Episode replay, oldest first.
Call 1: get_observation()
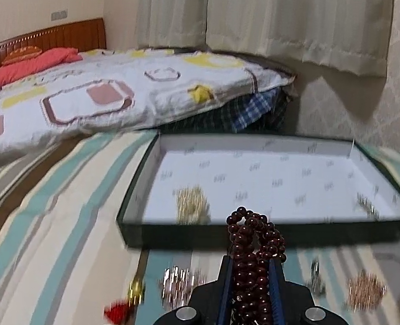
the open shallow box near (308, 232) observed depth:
0.22 m.
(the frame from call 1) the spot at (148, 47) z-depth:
1.62 m.
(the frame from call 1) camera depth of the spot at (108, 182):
0.35 m.
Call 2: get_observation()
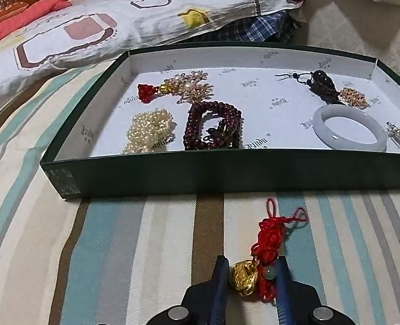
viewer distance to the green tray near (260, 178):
0.15 m.
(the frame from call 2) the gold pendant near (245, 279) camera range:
0.11 m.
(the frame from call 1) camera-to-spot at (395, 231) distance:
0.22 m.
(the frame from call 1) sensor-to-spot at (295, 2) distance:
0.82 m.
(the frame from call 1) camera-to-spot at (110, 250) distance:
0.24 m.
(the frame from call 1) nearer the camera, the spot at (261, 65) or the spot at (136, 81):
The spot at (136, 81).
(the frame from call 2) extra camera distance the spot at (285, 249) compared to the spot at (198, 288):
0.04 m.
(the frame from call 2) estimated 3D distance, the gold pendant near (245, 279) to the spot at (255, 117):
0.15 m.
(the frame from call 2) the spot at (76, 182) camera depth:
0.16 m.
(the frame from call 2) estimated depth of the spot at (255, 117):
0.22 m.
